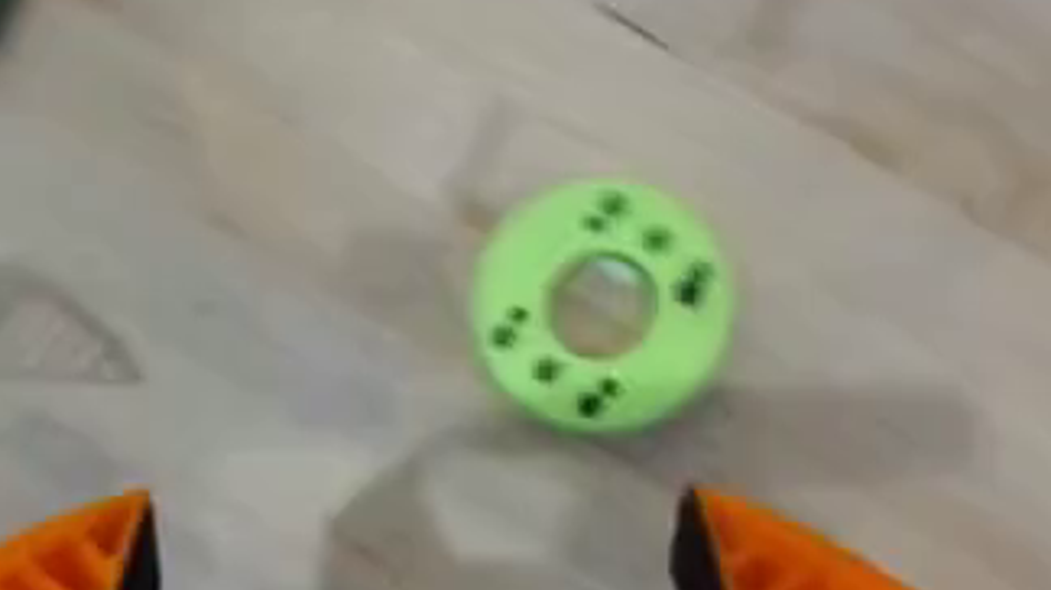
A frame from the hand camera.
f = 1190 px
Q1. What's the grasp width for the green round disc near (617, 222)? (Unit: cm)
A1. 8.8 cm

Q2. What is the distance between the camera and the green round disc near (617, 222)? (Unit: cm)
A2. 40.5 cm

